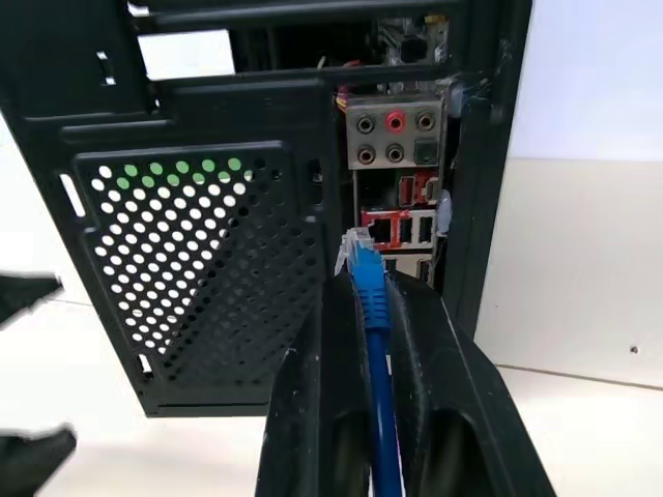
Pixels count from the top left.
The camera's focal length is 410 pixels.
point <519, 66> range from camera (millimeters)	135
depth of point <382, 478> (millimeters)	63
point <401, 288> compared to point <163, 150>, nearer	point <401, 288>
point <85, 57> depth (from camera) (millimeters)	136
